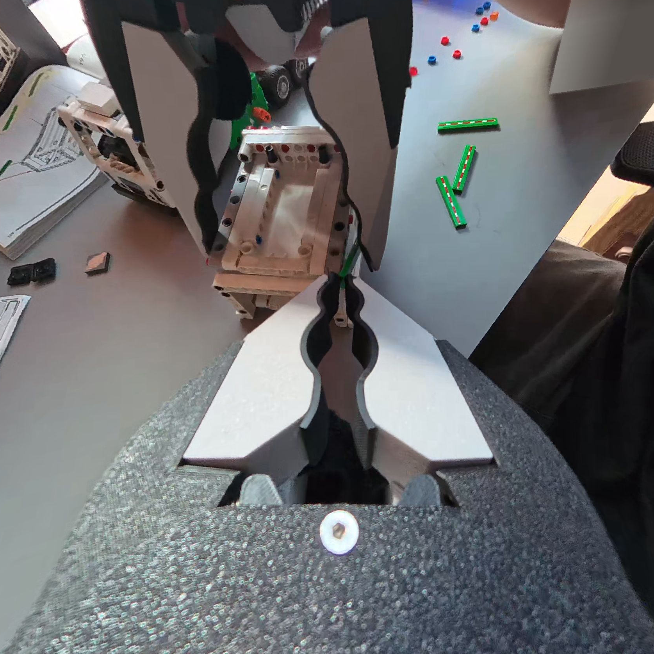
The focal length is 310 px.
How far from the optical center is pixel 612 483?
0.684 ft

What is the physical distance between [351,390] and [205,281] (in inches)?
5.26

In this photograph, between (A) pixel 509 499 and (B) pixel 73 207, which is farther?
(B) pixel 73 207

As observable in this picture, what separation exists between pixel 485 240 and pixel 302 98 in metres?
0.227

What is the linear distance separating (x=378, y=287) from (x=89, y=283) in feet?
0.724

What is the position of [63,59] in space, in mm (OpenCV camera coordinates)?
(-302, -309, 368)

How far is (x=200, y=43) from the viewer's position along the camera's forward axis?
0.123 meters

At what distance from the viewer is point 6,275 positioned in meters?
0.269

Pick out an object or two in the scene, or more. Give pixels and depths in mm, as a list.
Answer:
- tan tile (97, 263): 254 mm
- instruction booklet (31, 166): 310 mm
- grey table (91, 385): 219 mm
- thin green tile (348, 261): 162 mm

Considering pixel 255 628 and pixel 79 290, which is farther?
pixel 79 290

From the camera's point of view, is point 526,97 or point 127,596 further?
point 526,97

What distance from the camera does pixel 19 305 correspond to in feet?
0.827

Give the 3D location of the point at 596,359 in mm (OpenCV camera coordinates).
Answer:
(227, 27, 251)

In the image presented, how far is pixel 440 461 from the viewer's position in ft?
0.210

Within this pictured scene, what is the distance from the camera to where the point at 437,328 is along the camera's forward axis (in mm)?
193

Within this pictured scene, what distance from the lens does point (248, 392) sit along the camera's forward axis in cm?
8.1

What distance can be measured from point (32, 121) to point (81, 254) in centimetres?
19.3

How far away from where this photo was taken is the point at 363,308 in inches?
4.35
